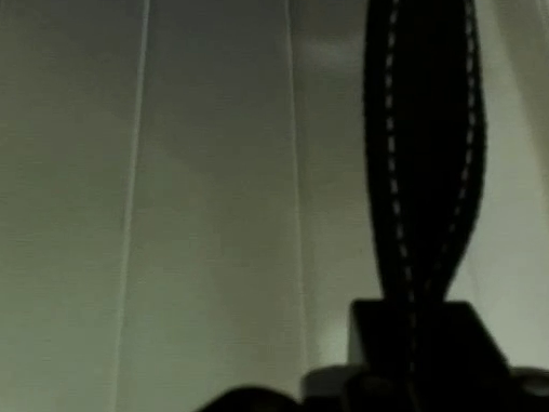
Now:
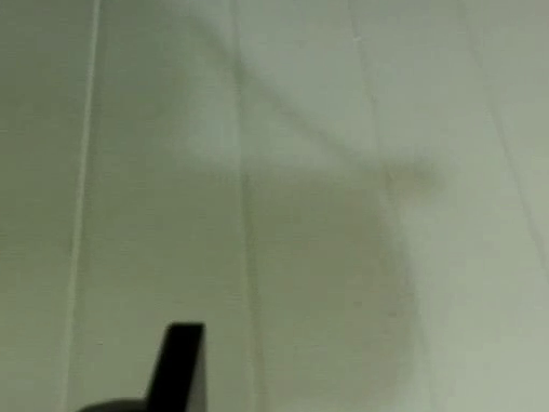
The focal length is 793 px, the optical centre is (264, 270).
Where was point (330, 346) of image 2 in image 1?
hidden
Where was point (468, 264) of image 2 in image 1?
[536, 240]
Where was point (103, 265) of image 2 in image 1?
[156, 238]
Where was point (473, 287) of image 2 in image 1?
[541, 265]
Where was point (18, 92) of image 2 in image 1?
[72, 53]
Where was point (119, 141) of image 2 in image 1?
[174, 105]
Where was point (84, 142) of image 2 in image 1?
[138, 107]
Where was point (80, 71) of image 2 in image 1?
[134, 31]
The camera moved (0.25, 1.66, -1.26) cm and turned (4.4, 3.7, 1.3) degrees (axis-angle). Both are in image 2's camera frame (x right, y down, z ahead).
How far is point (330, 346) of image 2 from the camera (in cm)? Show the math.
Match in image 1: hidden, so can't triangulate
Depth by eye ~ 37.7 cm
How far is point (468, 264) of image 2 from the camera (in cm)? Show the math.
Match in image 1: (536, 240)
Lens distortion: small
With the camera's turn undone = (536, 240) rotated by (-4.4, -3.7, -1.3) degrees = (480, 295)
Disparity in y = 295 - 264 = 31 px
Pixels from centre = 295 - 270 = 25 px
Depth = (focal length * move down - pixels from centre * move ahead) / disparity = (793 * 1.66 - 25 * (-1.26)) / 31 = (1316.38 - (-31.5)) / 31 = 1347.88 / 31 = 43.5 cm
